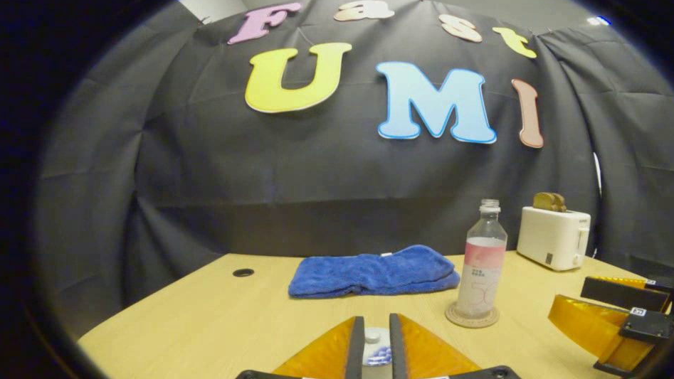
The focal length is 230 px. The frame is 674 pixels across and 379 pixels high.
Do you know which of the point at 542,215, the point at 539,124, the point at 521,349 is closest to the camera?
the point at 521,349

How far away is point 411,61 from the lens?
2.098 ft

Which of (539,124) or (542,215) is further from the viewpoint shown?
(539,124)

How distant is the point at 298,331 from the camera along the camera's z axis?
0.279 metres

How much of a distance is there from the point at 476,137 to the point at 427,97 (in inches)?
8.46

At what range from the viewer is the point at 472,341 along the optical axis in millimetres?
197

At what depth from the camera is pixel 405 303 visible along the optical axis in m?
0.348

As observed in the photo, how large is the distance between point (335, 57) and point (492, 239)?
2.459ft

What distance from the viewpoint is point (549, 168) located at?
57.6 cm

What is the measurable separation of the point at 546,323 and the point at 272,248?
71.8 centimetres

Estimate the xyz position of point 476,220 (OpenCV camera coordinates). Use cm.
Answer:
(43.8, 9.9, 61.6)

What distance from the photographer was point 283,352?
0.224 metres

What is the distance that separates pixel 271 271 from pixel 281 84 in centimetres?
64.5

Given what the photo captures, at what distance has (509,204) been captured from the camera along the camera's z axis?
1.952 ft

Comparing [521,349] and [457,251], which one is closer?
[521,349]

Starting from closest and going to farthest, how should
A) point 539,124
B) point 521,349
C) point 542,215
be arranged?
point 521,349 → point 542,215 → point 539,124

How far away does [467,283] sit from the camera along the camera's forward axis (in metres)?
0.265

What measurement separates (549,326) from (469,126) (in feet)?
2.159

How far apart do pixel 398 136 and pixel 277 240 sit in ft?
1.655

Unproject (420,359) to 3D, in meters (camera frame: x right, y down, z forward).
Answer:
(0.034, 0.085, 0.069)

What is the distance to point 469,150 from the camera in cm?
62.0

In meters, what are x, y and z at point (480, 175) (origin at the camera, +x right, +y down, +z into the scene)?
(0.446, -0.066, 0.615)

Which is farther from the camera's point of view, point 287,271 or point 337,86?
point 337,86
